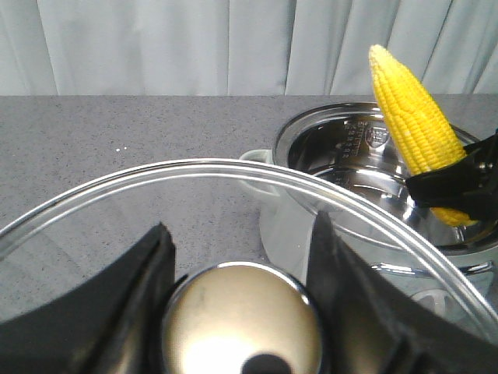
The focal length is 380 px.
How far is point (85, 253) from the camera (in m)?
0.437
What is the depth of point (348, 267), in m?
0.095
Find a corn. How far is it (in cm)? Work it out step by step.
Pixel: (426, 140)
Edges: (374, 45), (440, 167)
Apparent span = √((440 - 374)² + (167 - 45)²) = 139 px
Physical span ≈ 12.2 cm
Depth = focal length · physical span / apparent span = 380 · 12.2 / 139 = 33.4 cm
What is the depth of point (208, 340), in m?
0.090
